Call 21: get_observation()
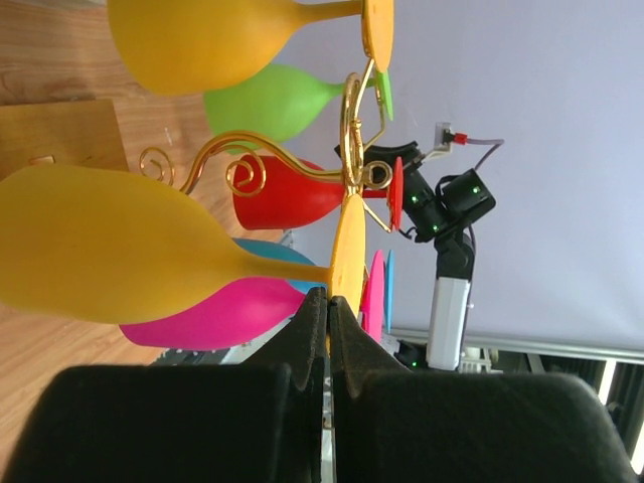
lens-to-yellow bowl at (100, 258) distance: 16.2 cm
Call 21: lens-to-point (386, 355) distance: 8.5 cm
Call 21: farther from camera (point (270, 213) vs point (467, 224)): Point (467, 224)
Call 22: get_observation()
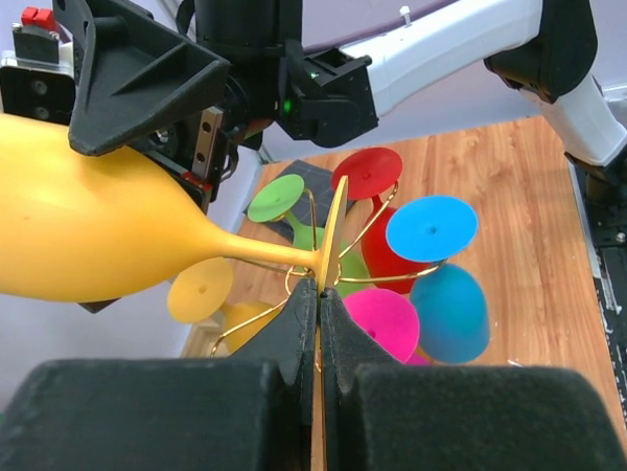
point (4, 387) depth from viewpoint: 55.0 cm
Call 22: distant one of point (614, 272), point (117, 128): Point (614, 272)
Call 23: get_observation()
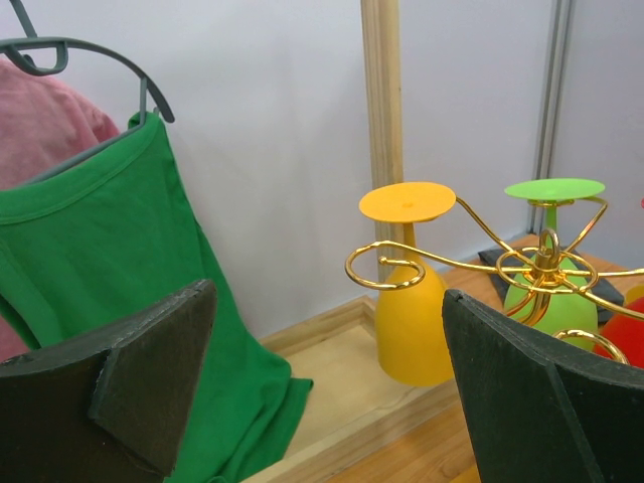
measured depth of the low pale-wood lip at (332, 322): 68.6 cm
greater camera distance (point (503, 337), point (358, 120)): Point (358, 120)
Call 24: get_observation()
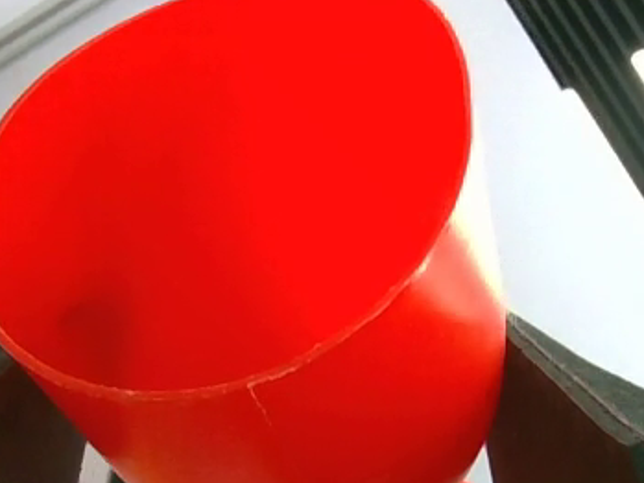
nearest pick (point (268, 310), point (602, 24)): Point (268, 310)
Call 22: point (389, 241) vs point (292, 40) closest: Point (292, 40)
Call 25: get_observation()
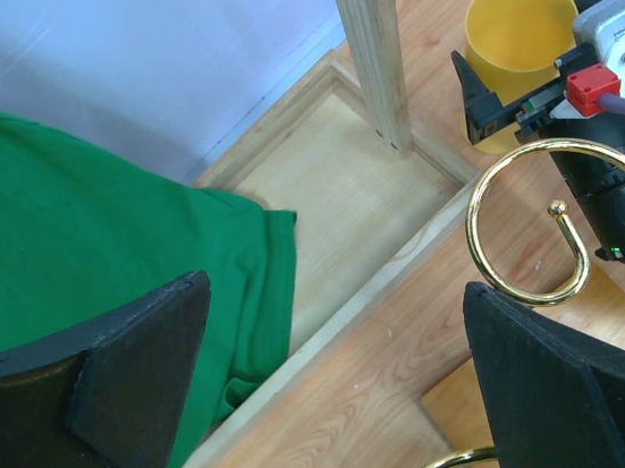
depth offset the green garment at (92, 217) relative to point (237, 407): -9.4 cm
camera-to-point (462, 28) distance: 52.0 cm
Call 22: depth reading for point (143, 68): 18.2 cm
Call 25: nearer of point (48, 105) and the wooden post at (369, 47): The wooden post at (369, 47)
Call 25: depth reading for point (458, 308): 44.7 cm
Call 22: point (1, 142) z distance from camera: 15.2 cm
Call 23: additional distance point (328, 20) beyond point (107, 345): 50.1 cm
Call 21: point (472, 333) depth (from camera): 102.5 cm
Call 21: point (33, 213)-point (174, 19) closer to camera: Point (33, 213)
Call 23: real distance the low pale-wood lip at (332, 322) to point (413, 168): 33.1 cm
